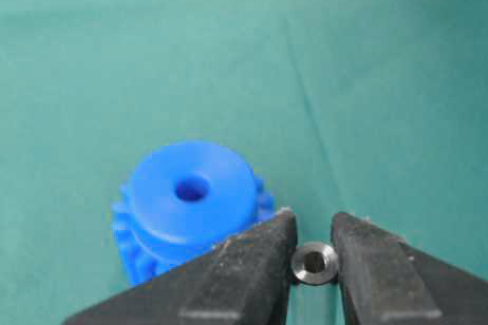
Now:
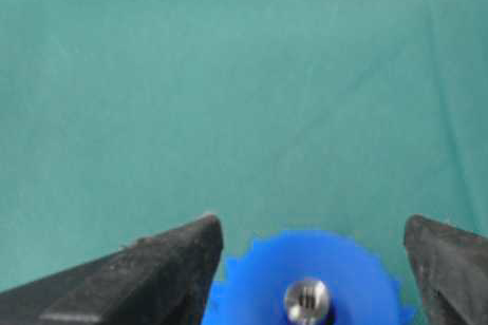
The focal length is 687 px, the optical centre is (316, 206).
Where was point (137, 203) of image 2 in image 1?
[72, 157]
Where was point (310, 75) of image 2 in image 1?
[198, 65]
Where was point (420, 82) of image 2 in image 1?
[281, 64]
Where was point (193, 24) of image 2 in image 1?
[108, 37]
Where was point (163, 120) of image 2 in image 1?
[88, 102]
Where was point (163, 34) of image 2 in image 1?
[85, 45]
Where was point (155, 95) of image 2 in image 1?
[81, 86]
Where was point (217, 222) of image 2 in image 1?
on the gripper
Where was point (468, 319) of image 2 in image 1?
on the gripper
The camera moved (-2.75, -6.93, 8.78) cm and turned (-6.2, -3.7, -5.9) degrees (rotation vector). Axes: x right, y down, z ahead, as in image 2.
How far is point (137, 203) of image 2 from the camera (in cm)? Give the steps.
In image 1: (72, 157)
Lens distortion: small
With the camera's turn undone = (72, 157) rotated by (6.2, 3.7, 5.9) degrees = (128, 61)
Parallax in y = 61 - 203 = -142 px
Pixels from centre = 61 - 206 = -145 px
Depth = (focal length · move down - pixels from centre · move ahead) / parallax = (687 · (-6.93) - (-145) · 8.78) / (-142) = (-4760.91 - (-1273.1)) / (-142) = -3487.81 / (-142) = 24.6 cm
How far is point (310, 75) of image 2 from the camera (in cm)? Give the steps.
In image 1: (198, 65)
Lens distortion: small
With the camera's turn undone = (198, 65) rotated by (6.2, 3.7, 5.9) degrees = (260, -22)
Parallax in y = -22 - 75 = -97 px
Pixels from centre = -22 - 206 = -228 px
Depth = (focal length · move down - pixels from centre · move ahead) / parallax = (687 · (-6.93) - (-228) · 8.78) / (-97) = (-4760.91 - (-2001.84)) / (-97) = -2759.07 / (-97) = 28.4 cm
